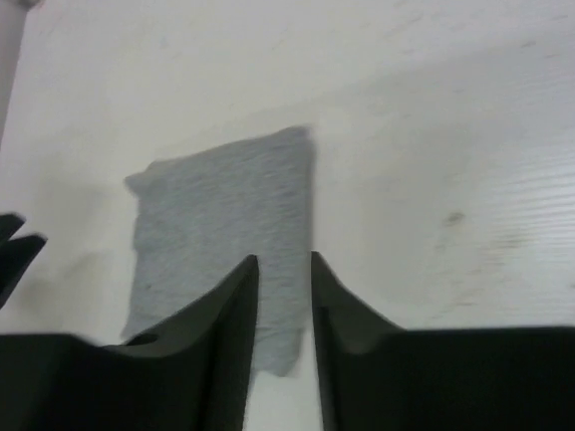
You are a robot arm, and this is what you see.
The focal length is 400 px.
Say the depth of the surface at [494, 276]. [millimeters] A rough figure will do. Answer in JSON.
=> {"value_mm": 211}
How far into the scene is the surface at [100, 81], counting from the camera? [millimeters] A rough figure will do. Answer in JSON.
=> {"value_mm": 508}
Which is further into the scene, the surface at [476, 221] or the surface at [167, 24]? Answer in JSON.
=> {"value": "surface at [167, 24]"}
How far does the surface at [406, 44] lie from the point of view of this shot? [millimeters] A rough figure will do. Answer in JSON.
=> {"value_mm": 265}
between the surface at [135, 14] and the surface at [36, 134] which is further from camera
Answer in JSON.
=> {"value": "surface at [36, 134]"}
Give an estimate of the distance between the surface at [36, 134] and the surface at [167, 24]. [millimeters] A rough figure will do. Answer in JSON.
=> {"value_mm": 301}
